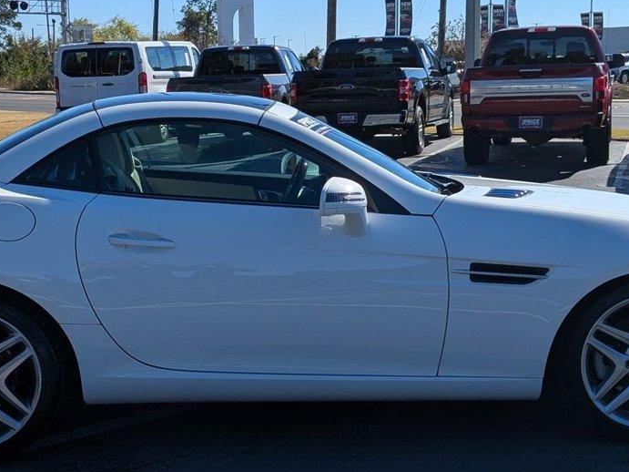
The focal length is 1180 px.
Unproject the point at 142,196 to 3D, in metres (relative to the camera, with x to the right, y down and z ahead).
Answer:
(-0.72, -0.17, 4.89)

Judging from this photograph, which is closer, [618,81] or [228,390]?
[228,390]

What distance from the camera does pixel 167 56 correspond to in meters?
25.6

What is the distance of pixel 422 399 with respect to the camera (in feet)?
16.1

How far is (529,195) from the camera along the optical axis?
5209 mm

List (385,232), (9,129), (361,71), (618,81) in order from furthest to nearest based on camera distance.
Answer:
(618,81) → (9,129) → (361,71) → (385,232)

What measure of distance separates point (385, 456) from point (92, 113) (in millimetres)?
1930

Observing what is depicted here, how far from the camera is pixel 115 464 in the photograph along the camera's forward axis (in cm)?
483

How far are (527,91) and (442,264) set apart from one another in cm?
1140

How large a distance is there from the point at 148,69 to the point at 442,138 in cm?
635

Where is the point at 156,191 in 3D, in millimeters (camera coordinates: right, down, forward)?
(-666, -185, 4924)

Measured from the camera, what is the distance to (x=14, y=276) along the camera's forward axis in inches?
185

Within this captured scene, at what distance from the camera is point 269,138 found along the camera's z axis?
5.00 metres

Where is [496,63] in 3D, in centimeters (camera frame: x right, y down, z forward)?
(269, -255, 1750)

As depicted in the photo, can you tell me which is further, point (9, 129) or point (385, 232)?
point (9, 129)

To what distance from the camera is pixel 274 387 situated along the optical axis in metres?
4.84

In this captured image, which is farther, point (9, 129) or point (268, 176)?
point (9, 129)

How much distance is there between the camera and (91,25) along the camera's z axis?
211 feet

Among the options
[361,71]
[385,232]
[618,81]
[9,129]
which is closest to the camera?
[385,232]

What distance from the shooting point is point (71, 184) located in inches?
194

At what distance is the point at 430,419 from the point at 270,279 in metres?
1.13

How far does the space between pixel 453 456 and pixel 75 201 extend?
1.89 metres

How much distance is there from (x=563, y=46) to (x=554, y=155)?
177 centimetres
